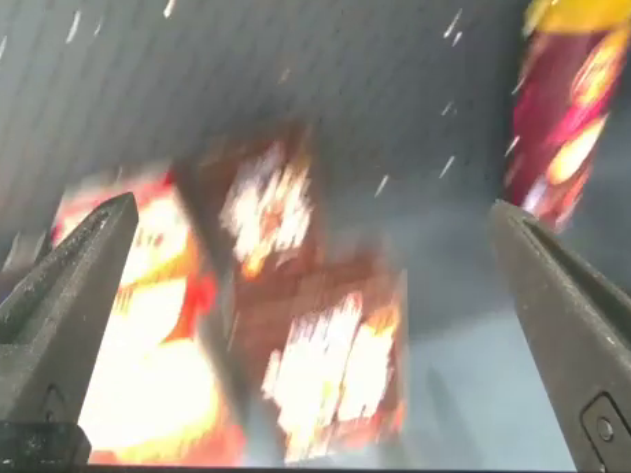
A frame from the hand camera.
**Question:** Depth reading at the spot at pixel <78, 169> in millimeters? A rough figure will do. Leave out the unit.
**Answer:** 373

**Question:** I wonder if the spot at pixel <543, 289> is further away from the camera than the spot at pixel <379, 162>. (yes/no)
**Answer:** No

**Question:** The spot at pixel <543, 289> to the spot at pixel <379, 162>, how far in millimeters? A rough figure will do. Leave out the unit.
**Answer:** 378

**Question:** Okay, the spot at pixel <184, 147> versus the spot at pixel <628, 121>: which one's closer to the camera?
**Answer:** spot at pixel <184, 147>

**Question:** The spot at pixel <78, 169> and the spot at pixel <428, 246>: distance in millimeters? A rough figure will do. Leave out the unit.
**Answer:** 339

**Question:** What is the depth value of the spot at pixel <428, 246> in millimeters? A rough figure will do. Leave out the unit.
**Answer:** 469

